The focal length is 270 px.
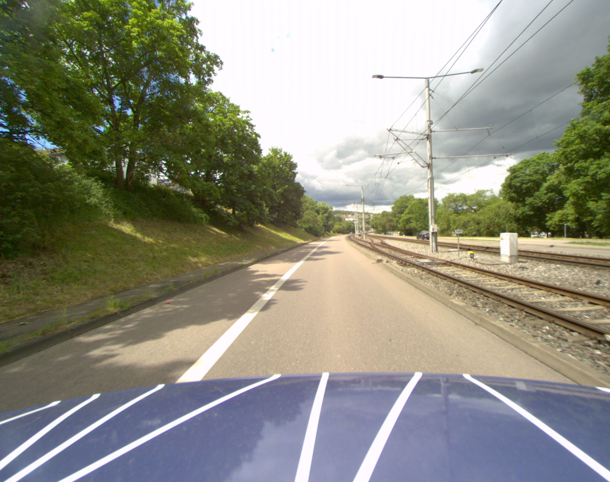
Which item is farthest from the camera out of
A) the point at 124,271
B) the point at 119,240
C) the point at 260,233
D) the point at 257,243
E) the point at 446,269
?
the point at 260,233

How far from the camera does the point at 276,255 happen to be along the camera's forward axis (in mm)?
20378

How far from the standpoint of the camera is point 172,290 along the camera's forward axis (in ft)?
25.9

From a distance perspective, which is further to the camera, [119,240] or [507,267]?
[119,240]

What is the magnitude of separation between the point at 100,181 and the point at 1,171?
1015 cm

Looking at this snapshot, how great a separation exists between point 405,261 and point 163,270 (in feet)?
33.7

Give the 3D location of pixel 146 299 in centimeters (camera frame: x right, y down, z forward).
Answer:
(-383, 143, 706)

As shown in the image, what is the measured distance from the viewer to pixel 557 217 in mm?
43829

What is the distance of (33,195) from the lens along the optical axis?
7093mm

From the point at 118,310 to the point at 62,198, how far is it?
4228 millimetres

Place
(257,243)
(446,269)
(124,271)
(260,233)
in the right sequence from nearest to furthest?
1. (124,271)
2. (446,269)
3. (257,243)
4. (260,233)

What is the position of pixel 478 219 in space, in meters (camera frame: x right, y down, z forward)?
(32.71, -3.98, 49.01)

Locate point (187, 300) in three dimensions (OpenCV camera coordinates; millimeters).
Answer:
(-3051, 1553, 7511)

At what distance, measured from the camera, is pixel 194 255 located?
1393 cm

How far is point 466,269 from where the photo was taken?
9.56 meters

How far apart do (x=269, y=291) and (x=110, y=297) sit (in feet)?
13.2

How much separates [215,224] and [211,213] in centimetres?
140

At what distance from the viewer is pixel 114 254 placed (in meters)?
10.4

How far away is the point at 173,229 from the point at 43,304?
11.5 meters

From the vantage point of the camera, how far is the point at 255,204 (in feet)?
99.5

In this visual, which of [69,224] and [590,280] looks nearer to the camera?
[590,280]

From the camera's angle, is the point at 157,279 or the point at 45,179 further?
the point at 157,279

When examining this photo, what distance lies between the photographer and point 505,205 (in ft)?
153
